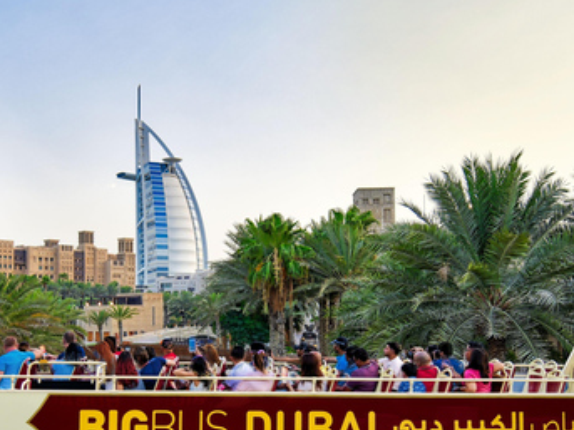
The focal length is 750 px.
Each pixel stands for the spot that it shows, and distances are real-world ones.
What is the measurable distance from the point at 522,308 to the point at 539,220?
7.75 ft

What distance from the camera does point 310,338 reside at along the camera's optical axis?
56.5 m

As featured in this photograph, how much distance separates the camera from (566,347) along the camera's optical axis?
15.8 m

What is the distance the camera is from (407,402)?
6995mm

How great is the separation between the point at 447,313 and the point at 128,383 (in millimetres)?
9487

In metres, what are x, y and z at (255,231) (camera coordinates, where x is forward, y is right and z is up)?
(33.94, -1.48, -0.82)

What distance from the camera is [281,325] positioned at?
35.3 metres

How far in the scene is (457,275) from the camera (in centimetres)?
1655

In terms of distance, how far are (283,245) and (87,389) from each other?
88.6ft

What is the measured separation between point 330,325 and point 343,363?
2655 cm

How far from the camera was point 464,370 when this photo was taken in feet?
29.7

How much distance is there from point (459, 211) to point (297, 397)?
10927 mm

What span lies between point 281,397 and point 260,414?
0.83 feet

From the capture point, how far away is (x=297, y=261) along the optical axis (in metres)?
33.4

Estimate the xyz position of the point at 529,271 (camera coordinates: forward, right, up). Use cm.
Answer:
(1616, 507, -125)

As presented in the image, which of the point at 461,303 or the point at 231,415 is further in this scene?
the point at 461,303

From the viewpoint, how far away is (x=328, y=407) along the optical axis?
6.85 m

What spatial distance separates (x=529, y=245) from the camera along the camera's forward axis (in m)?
16.7

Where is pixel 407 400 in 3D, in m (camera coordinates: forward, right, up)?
(7.00, 1.13, -1.76)
